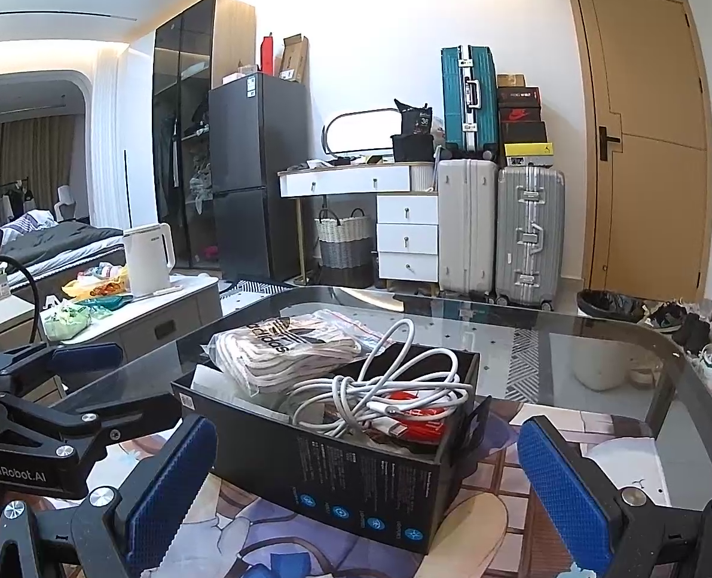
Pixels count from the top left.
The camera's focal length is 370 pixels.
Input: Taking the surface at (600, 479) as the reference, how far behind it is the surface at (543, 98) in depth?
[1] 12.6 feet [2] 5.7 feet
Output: [2] 5.7 feet
